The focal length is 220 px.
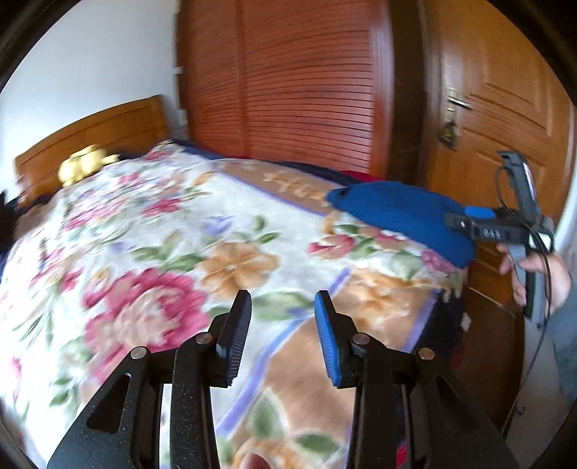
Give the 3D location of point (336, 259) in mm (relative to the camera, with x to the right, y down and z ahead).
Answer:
(97, 31, 390)

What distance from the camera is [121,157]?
3.734 ft

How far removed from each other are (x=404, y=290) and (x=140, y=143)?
6.125ft

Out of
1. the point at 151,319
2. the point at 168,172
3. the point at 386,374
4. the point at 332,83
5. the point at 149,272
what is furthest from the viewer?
the point at 168,172

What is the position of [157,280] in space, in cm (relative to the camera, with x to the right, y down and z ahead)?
(-24.2, 7.4, 37.6)

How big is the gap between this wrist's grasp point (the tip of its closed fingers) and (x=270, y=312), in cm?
20.0

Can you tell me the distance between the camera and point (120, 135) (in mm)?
1216

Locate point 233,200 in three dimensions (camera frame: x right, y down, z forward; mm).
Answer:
(-136, -115, 598)

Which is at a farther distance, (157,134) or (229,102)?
(157,134)

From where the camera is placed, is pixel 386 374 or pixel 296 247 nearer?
pixel 386 374

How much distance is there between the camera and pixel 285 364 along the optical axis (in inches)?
9.54

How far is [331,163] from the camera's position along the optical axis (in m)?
0.73

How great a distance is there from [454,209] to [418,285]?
0.25 m

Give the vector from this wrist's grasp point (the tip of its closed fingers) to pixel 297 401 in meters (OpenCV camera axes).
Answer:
(0.017, 0.141, 0.069)

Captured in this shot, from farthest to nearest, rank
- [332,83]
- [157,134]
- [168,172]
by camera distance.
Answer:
[157,134], [168,172], [332,83]

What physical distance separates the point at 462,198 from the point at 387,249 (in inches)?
34.41

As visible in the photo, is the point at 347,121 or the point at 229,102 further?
the point at 229,102

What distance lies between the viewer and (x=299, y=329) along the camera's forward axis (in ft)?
0.93

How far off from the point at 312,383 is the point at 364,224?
1.081 ft

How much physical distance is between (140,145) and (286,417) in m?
1.87

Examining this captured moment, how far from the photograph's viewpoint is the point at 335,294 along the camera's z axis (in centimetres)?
32.9

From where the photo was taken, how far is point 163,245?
0.47 m

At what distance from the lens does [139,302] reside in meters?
0.33

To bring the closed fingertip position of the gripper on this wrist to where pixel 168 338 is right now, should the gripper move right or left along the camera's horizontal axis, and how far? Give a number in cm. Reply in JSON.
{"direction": "left", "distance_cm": 17.0}

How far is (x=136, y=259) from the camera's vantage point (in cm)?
42.6

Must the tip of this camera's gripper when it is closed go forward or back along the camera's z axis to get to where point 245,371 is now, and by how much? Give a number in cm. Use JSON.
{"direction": "forward", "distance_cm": 11.2}

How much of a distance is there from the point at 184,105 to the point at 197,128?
0.29 m
